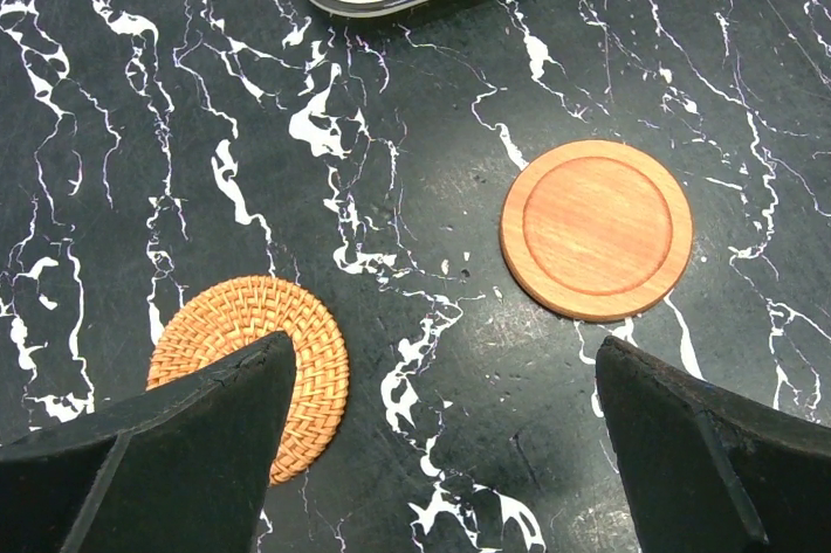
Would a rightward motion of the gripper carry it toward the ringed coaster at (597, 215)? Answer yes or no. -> Yes.
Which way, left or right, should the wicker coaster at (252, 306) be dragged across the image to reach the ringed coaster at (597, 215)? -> Right.
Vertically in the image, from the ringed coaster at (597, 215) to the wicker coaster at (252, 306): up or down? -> Down.
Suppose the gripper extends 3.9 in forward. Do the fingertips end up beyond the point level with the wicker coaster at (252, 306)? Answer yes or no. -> Yes.
